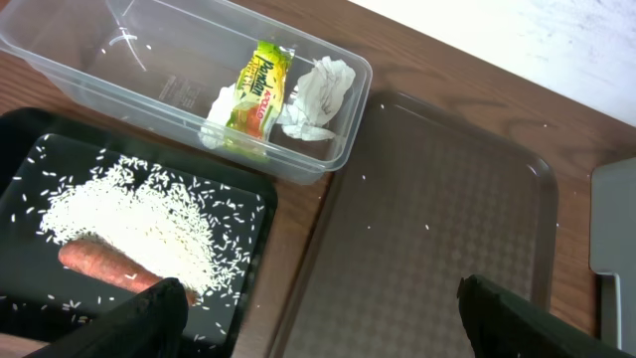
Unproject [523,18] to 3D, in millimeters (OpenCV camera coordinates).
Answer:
(272, -217, 429)

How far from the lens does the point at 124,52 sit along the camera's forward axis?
0.385m

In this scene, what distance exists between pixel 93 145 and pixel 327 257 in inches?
11.12

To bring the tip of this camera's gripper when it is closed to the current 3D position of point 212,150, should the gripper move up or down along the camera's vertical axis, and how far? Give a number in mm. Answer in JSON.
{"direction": "up", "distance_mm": 66}

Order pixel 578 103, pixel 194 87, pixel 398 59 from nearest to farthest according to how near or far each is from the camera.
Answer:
pixel 194 87
pixel 398 59
pixel 578 103

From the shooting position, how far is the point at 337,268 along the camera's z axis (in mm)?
362

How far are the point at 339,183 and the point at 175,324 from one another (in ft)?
1.005

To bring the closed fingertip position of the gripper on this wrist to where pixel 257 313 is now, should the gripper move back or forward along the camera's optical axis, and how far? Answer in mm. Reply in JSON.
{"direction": "forward", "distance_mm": 238}

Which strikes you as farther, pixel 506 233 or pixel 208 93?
pixel 506 233

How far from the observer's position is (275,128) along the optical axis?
38.6 centimetres

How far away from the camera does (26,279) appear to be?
299mm

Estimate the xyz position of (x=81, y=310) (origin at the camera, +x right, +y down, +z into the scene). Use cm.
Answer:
(-22.5, 12.3, 30.1)

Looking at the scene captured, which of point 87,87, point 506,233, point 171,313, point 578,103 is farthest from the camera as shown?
point 578,103

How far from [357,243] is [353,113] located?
0.149 metres

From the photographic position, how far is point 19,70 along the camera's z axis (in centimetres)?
35.6

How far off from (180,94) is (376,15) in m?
0.309

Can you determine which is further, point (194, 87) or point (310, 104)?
point (194, 87)

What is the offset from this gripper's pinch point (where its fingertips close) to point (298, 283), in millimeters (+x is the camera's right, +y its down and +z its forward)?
(-23, 79, 253)

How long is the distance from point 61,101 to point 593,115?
0.753 meters

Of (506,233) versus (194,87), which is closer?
(194,87)

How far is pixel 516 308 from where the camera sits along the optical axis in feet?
0.236

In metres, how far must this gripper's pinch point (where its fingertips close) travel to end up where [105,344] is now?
0.052

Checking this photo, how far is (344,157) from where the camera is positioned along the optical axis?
0.295 meters

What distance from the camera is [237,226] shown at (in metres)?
0.353

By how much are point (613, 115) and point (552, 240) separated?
27.3cm

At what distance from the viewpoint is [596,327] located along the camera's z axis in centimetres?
40.8

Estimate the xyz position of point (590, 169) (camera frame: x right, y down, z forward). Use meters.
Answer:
(0.411, -0.016, 0.485)
